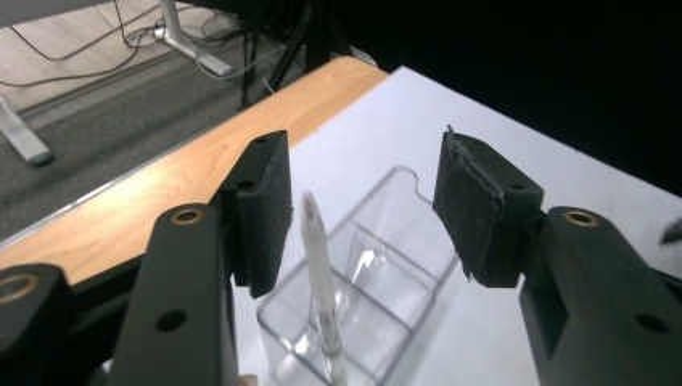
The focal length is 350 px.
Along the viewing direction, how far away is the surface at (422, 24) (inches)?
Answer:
46.7 in
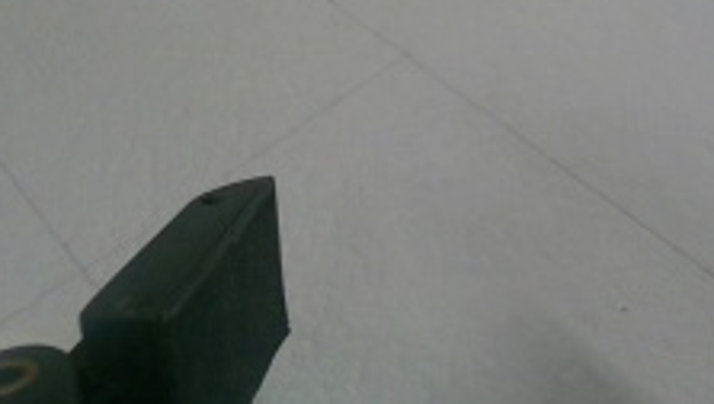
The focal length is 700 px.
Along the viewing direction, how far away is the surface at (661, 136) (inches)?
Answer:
6.4 in
